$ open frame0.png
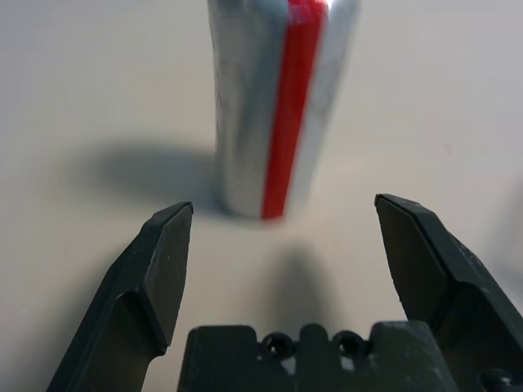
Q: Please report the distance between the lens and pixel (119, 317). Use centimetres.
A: That's 7.2 cm.
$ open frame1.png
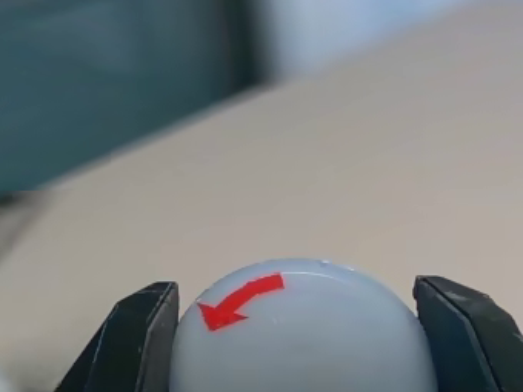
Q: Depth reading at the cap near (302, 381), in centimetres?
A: Estimated at 10.6 cm.
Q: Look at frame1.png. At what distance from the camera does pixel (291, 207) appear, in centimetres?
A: It's 65.0 cm away.
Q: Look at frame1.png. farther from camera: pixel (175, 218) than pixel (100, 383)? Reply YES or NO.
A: YES.
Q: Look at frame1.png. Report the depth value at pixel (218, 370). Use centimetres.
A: Estimated at 10.8 cm.
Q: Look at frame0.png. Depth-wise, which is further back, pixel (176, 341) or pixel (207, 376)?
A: Pixel (176, 341) is farther.
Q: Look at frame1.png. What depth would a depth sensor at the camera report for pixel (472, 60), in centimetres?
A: About 94.3 cm from the camera.
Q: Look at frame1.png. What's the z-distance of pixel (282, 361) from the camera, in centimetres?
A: Roughly 10.9 cm from the viewpoint.
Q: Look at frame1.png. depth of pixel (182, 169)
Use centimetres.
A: The camera is 78.7 cm from pixel (182, 169).
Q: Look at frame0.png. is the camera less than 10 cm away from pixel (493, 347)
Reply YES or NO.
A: YES.
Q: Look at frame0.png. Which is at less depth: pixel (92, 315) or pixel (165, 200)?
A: Pixel (92, 315) is nearer.
